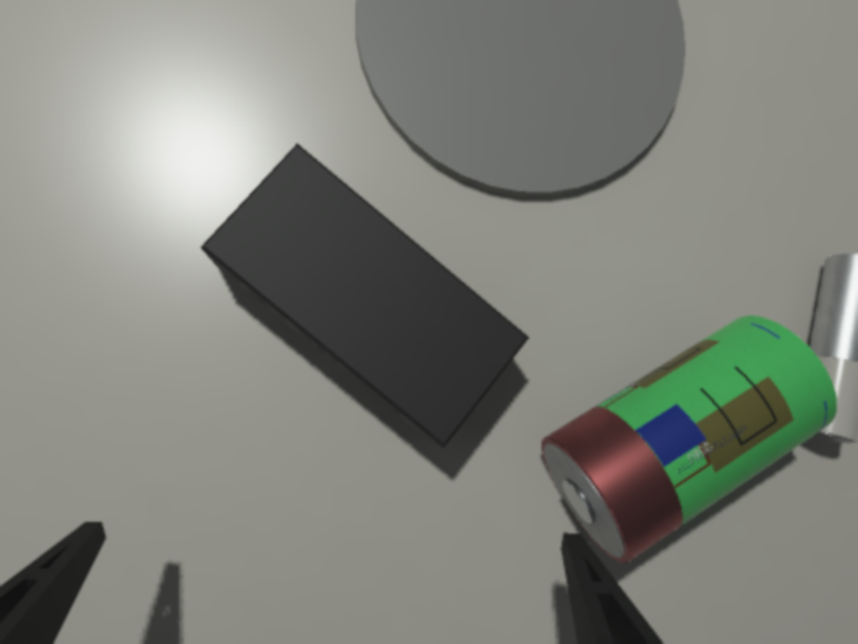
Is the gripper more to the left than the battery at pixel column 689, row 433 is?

Yes.

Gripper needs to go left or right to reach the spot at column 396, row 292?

right

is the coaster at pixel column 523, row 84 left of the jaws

No.

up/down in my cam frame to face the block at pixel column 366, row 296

up

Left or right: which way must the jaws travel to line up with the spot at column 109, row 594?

left

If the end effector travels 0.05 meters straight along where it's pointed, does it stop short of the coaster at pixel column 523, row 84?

Yes.

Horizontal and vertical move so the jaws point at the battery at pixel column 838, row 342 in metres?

0.126 right, 0.009 up

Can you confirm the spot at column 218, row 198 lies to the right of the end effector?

No.

